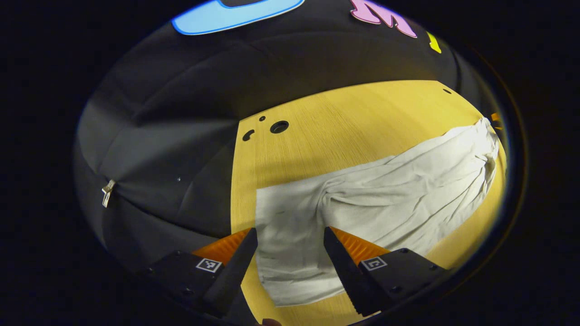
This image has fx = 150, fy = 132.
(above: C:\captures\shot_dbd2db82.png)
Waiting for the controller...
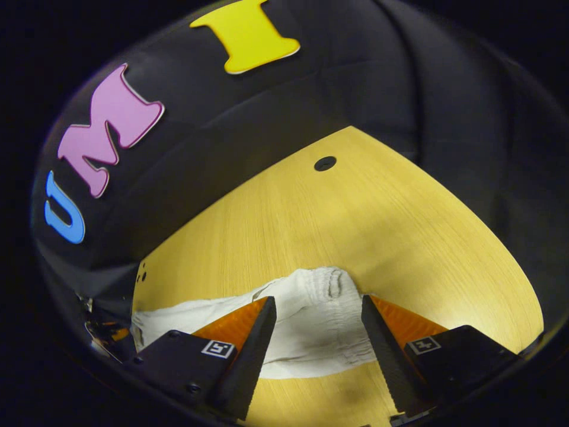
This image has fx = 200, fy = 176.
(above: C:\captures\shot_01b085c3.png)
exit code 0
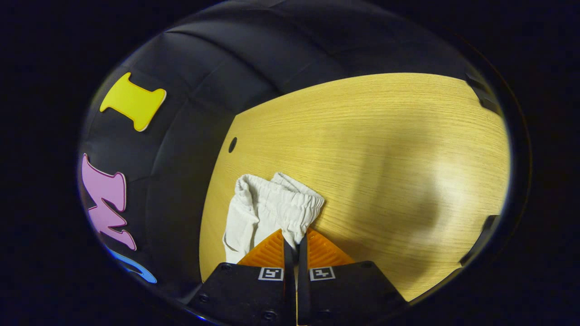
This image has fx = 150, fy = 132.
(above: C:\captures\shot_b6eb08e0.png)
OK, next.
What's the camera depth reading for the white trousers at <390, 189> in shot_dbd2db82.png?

174 mm.

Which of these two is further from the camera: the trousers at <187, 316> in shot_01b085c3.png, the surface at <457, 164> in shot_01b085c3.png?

The surface at <457, 164> in shot_01b085c3.png.

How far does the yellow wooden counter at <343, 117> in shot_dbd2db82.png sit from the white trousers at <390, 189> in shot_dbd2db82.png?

231 mm.

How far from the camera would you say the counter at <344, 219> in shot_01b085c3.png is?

260 mm.

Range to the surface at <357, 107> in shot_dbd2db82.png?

332 mm.

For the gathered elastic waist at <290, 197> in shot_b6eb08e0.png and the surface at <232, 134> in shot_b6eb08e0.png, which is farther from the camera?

The surface at <232, 134> in shot_b6eb08e0.png.

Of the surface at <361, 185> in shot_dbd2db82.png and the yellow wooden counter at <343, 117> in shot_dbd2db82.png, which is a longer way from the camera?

The yellow wooden counter at <343, 117> in shot_dbd2db82.png.

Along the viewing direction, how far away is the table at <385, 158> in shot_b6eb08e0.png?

102 mm.

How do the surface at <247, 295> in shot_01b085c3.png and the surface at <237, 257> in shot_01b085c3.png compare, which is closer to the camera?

The surface at <247, 295> in shot_01b085c3.png.

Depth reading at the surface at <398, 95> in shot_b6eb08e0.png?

102 mm.

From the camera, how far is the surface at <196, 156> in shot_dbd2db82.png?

430 mm.

